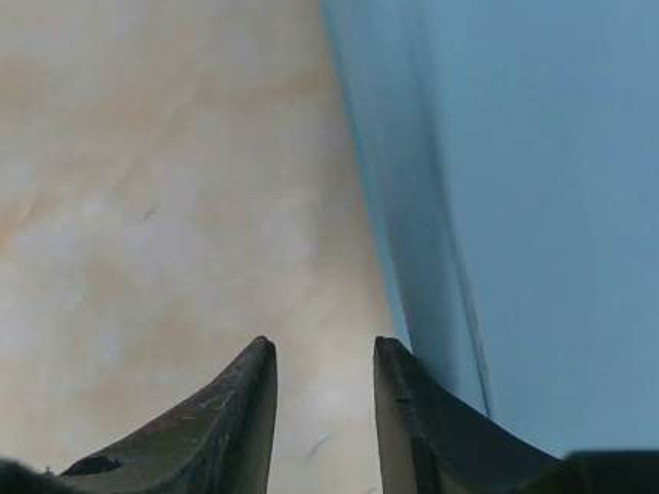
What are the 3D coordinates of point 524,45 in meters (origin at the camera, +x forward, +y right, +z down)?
(0.179, 0.059, -0.060)

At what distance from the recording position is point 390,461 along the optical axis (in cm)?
11.4

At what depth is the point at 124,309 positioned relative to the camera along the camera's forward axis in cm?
22.2

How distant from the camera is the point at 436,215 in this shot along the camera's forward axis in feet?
0.633

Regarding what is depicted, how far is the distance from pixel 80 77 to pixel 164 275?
0.236ft

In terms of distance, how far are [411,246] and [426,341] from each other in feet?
0.104

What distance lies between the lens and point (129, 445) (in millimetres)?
83

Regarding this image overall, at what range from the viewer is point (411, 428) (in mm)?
88

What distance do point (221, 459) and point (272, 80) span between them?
0.467ft

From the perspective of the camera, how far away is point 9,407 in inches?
9.39

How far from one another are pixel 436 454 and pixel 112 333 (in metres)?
0.177

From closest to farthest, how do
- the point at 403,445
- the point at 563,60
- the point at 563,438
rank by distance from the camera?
1. the point at 403,445
2. the point at 563,60
3. the point at 563,438

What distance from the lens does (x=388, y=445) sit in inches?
4.39

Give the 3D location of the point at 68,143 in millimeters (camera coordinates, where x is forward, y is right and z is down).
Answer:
(208, -89, -35)

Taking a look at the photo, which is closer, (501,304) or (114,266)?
(501,304)

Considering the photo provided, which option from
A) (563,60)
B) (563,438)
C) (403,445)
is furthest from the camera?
(563,438)

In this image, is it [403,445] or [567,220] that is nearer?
[403,445]

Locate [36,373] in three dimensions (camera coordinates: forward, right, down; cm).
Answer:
(23.3, -11.4, 4.9)

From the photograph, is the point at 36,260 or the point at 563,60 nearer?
the point at 563,60

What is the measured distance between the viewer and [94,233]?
0.216 metres

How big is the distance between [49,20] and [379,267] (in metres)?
0.135

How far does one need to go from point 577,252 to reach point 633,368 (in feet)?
0.157

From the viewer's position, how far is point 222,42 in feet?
0.638
